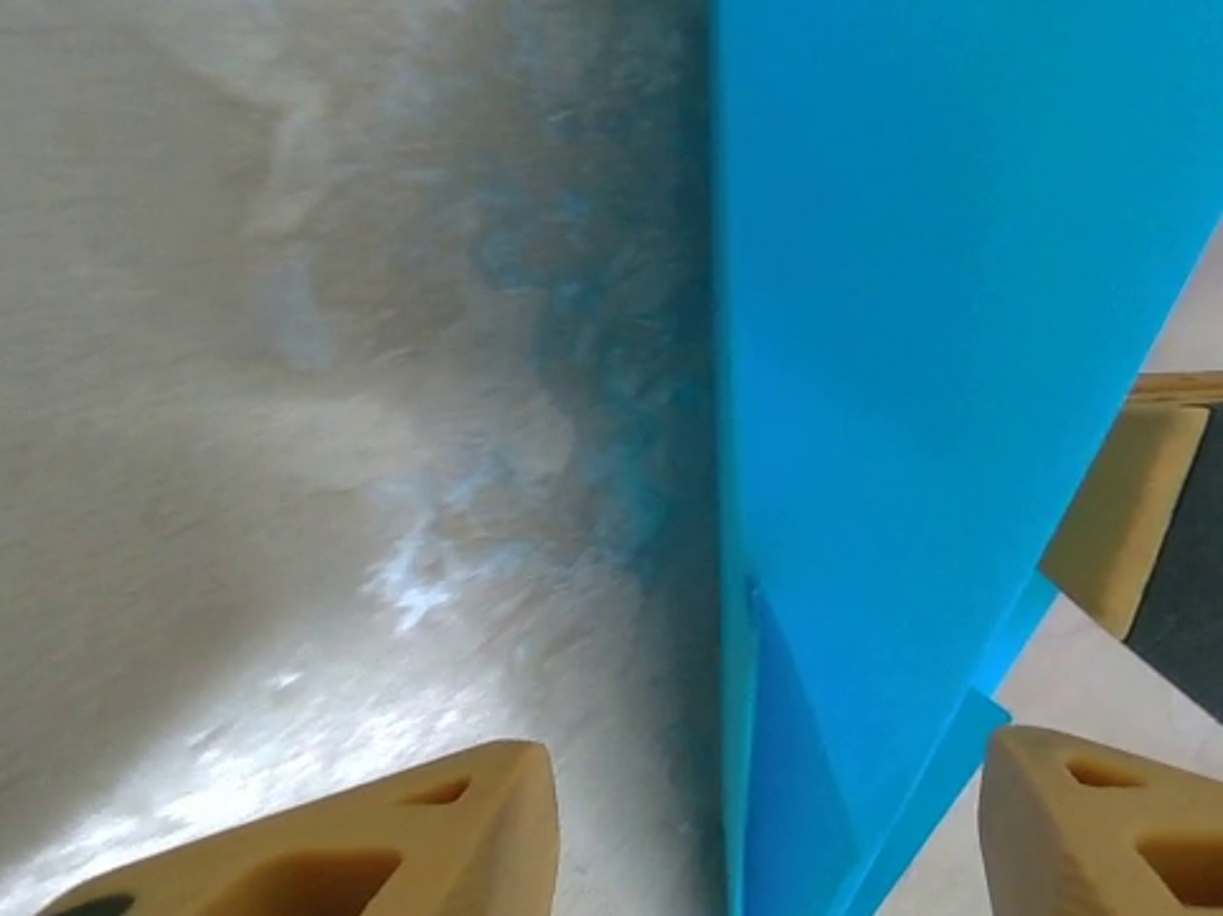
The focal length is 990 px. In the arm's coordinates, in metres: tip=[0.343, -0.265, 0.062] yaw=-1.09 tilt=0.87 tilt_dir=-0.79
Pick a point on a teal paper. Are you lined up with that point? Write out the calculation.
Teal paper: at (995, 112)
Spot straight below the gripper: (493, 635)
Offset right in the image ≈ 0.035 m
Offset up in the image ≈ 0.062 m
Image right, in the arm's axes = (cos(yaw), sin(yaw)) = (cos(-1.09), sin(-1.09)) = (0.462, -0.887)
Image up, in the arm's axes = (-sin(yaw), cos(yaw)) = (0.887, 0.462)
Move = offset right · image right + offset up · image up = 0.035 · (0.462, -0.887) + 0.062 · (0.887, 0.462) = (0.071, -0.002) m
Target = tip + move = (0.343, -0.265) + (0.071, -0.002) = (0.414, -0.267) m
Distance to move = √(0.071² + (-0.002)²) = 0.071 m
Lined up (within 0.02 m)? 0.071 ≥ 0.02, so no
